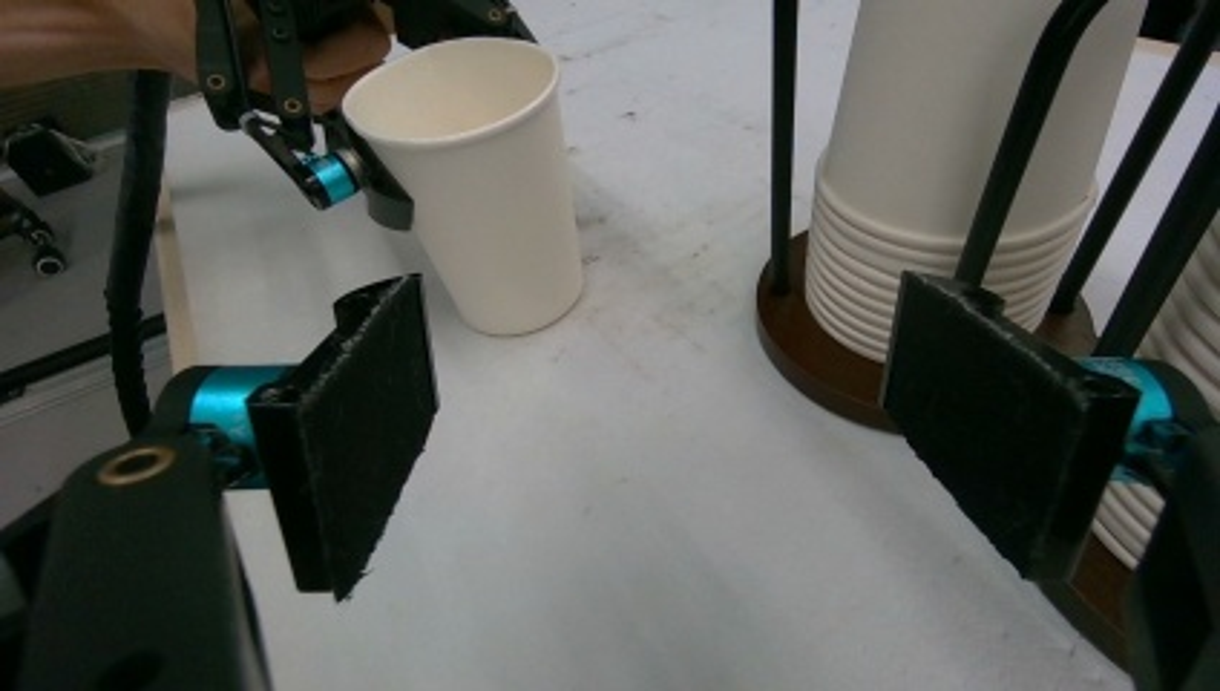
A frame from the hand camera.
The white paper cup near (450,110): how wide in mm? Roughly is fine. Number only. 57
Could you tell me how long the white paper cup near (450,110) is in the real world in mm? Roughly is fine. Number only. 108
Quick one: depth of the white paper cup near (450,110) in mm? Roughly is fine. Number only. 237
